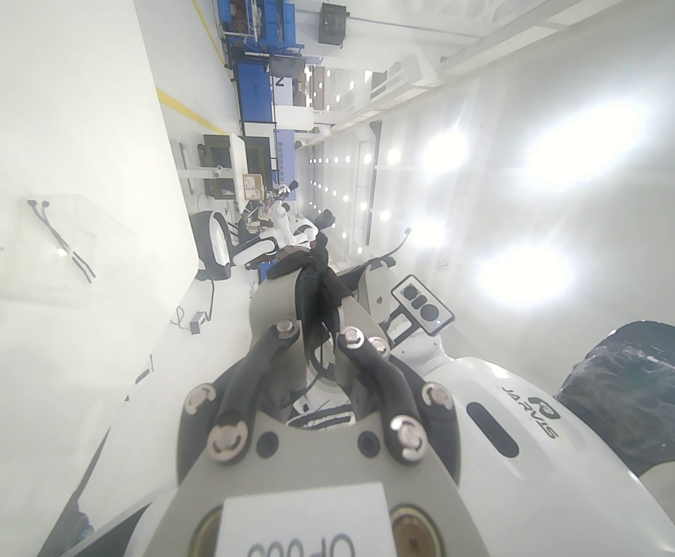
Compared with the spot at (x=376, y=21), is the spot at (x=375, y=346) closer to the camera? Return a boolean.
true
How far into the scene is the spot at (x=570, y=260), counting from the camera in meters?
2.72m
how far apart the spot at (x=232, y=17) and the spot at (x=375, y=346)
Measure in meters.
6.23m
